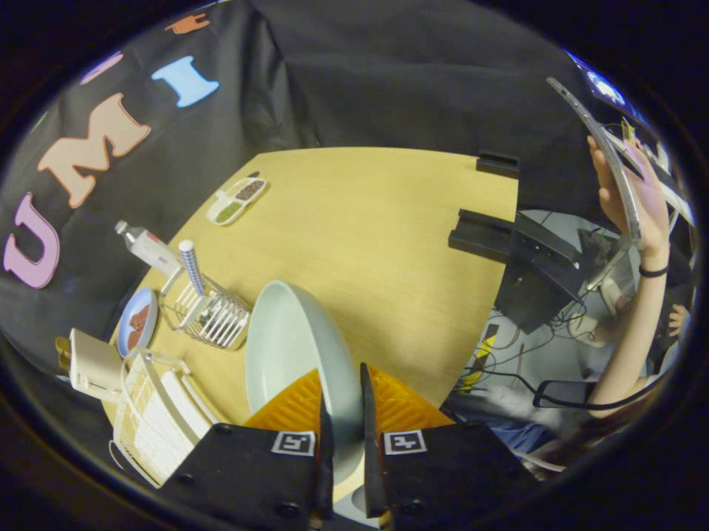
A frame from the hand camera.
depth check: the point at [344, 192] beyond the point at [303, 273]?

yep

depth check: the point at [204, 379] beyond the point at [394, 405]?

yep

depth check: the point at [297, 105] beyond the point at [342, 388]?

yep

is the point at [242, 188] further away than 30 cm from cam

yep

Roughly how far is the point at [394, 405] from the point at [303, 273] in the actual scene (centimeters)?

28.3 cm

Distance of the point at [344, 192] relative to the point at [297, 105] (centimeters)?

77.6 cm

